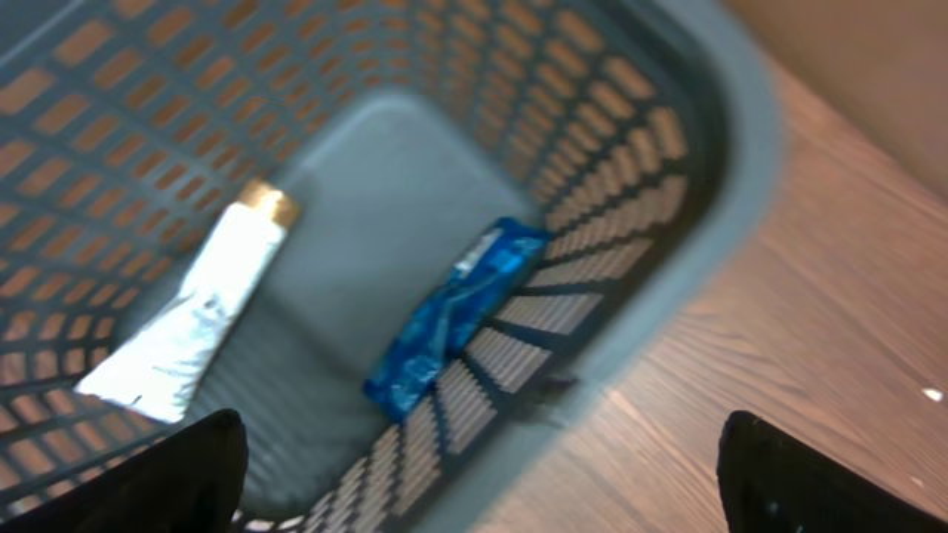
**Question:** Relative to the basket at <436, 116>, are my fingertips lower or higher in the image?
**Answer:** Lower

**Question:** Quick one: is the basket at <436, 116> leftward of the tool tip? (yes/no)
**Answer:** Yes

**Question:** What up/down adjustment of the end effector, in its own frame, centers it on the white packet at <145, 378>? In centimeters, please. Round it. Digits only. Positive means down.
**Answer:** 17

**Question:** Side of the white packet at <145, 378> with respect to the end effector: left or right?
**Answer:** left

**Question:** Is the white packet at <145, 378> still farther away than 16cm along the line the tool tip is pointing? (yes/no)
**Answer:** Yes

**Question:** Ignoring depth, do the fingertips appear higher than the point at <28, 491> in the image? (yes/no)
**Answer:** Yes

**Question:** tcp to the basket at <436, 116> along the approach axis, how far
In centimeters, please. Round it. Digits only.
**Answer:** 39

